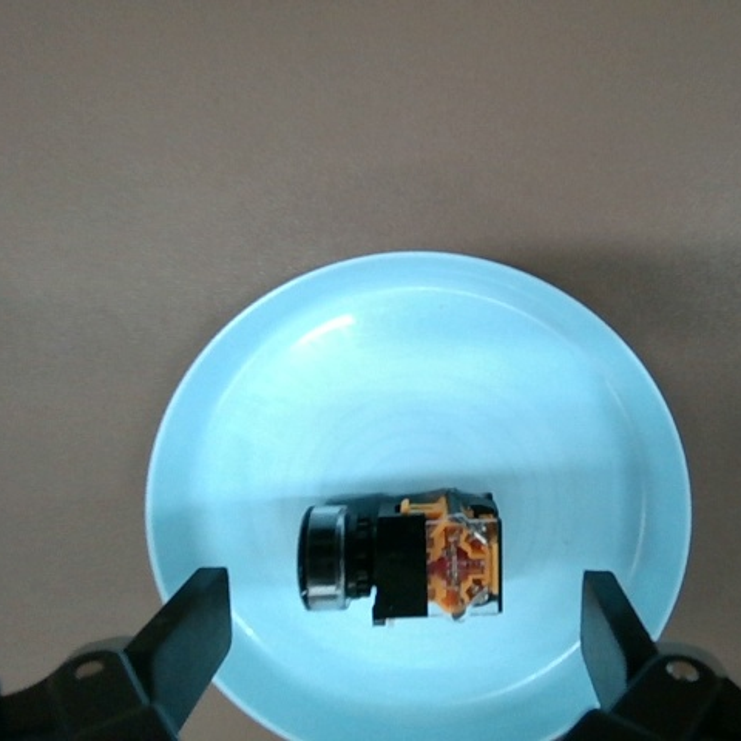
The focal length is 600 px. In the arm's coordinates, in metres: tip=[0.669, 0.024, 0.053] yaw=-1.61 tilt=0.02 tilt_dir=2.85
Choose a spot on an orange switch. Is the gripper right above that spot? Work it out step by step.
Orange switch: at (400, 561)
Where the gripper would land: (410, 566)
Gap right in the picture ≈ -0.003 m
Gap up in the picture ≈ 0.002 m
Picture right, in the arm's axes = (cos(yaw), sin(yaw)) = (cos(-1.61), sin(-1.61)) = (-0.039, -0.999)
Picture up, in the arm's axes = (-sin(yaw), cos(yaw)) = (0.999, -0.039)
Move = gap right × picture right + gap up × picture up = -0.003 × (-0.039, -0.999) + 0.002 × (0.999, -0.039) = (0.002, 0.003) m
Target = tip + move = (0.669, 0.024) + (0.002, 0.003) = (0.671, 0.027) m
Length of the move = √(0.002² + 0.003²) = 0.004 m
Lined up (within 0.02 m)? 0.004 < 0.02, so yes
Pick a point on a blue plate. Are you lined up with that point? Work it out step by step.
Blue plate: at (408, 372)
Where the gripper would land: (410, 566)
Gap right in the picture ≈ 0.000 m
Gap up in the picture ≈ 0.059 m
Picture right, in the arm's axes = (cos(yaw), sin(yaw)) = (cos(-1.61), sin(-1.61)) = (-0.039, -0.999)
Picture up, in the arm's axes = (-sin(yaw), cos(yaw)) = (0.999, -0.039)
Move = gap right × picture right + gap up × picture up = 0.000 × (-0.039, -0.999) + 0.059 × (0.999, -0.039) = (0.059, -0.002) m
Target = tip + move = (0.669, 0.024) + (0.059, -0.002) = (0.728, 0.022) m
Length of the move = √(0.059² + (-0.002)²) = 0.059 m
Lined up (within 0.02 m)? 0.059 ≥ 0.02, so no
